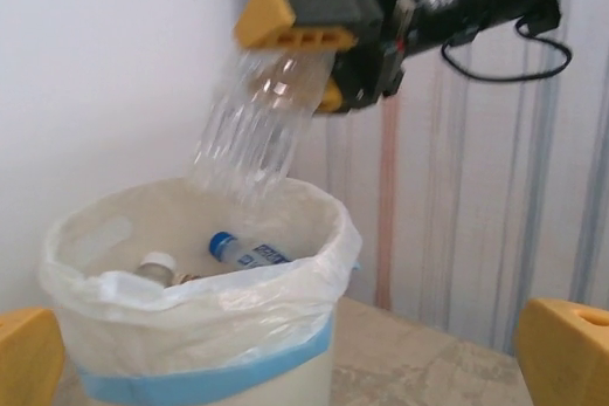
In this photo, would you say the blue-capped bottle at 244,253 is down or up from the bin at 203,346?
Up
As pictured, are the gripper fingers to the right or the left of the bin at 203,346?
Right
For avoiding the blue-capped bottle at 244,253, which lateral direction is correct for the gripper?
Right
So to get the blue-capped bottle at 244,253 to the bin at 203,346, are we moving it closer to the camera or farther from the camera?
Closer
